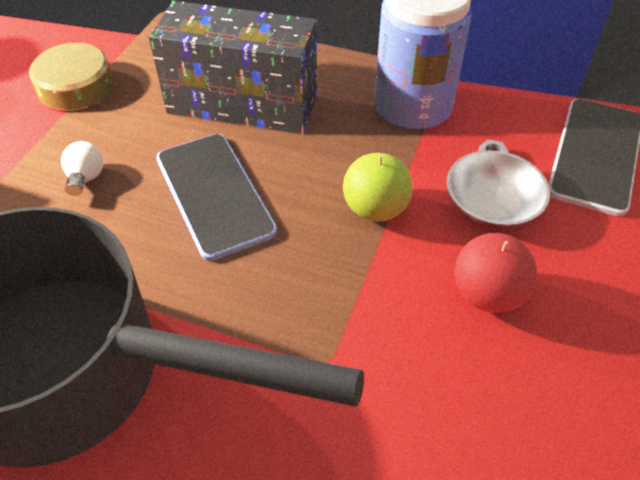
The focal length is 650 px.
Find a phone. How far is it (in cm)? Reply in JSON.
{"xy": [597, 157], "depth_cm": 65.7}
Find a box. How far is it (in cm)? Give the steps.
Pixel: (236, 65)
Endpoints: (153, 56), (316, 77)
Apparent span = √((316 - 153)² + (77 - 56)²) = 164 px
True span ≈ 16.8 cm
Distance = focal length × true span / apparent span = 650 × 16.8 / 164 = 66.6 cm
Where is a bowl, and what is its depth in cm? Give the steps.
Pixel: (498, 188)
Endpoints: (448, 189), (548, 189)
Apparent span = 548 - 448 = 100 px
True span ≈ 9.3 cm
Distance = focal length × true span / apparent span = 650 × 9.3 / 100 = 60.5 cm
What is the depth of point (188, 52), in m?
0.640
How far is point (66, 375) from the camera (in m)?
0.509
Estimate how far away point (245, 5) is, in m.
2.200
